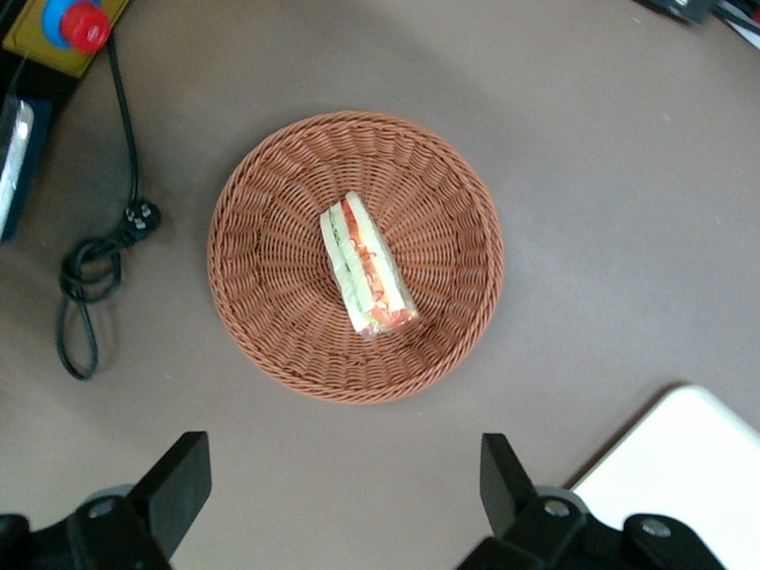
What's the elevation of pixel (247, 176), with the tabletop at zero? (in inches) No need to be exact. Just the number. 2
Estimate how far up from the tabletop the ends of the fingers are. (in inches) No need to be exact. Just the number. 14
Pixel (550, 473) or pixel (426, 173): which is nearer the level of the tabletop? pixel (550, 473)
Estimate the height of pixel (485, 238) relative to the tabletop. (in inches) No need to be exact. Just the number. 2
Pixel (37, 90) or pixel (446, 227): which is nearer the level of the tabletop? pixel (446, 227)
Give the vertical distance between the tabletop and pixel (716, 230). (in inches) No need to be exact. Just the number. 0
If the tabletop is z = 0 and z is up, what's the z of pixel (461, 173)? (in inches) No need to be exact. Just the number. 2
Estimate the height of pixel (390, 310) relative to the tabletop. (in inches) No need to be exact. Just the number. 5
